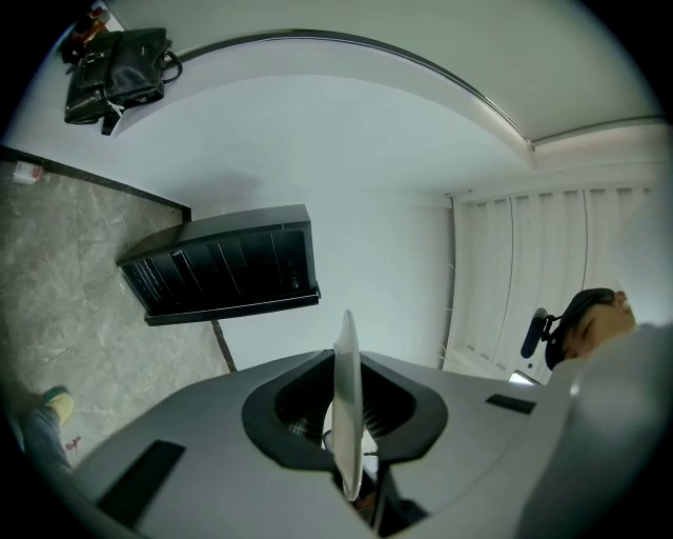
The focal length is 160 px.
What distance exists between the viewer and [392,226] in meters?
1.50

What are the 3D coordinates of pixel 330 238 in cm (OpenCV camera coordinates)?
(-7.9, -27.2, 138.4)

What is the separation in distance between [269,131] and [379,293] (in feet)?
4.91

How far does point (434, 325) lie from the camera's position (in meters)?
1.80

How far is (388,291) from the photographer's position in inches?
62.19

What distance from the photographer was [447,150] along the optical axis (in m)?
0.64

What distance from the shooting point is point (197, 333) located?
99.5cm

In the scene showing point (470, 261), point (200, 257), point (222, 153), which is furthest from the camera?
point (470, 261)

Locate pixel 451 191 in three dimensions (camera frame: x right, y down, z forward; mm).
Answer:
(1199, -837, 1394)

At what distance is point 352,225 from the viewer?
1.41 m

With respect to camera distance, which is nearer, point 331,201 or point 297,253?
point 297,253

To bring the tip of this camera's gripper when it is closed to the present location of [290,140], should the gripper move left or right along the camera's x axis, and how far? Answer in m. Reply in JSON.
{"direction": "left", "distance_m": 0.217}

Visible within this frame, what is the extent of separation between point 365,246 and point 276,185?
917mm

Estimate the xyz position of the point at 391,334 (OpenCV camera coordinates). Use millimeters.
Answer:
(584, 732, 1661)

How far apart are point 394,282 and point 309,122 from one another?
4.859 feet

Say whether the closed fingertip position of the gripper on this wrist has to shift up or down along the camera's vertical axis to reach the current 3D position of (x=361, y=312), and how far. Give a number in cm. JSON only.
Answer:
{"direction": "down", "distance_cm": 37.7}

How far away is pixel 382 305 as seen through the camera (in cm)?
158.7

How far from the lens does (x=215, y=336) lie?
4.139 ft

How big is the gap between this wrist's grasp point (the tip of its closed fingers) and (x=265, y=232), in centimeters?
56.9

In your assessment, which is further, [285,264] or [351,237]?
[351,237]

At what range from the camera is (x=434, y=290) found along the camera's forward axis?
1.72 m

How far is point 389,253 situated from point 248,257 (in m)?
1.23

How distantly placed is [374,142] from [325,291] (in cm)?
118.1

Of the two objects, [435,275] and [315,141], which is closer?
[315,141]

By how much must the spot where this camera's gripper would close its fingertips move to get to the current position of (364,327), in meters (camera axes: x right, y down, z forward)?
(0.248, 0.556, 1.465)

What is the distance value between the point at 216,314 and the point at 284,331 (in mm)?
845

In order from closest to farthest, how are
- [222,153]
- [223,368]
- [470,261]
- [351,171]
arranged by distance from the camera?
[222,153], [351,171], [223,368], [470,261]
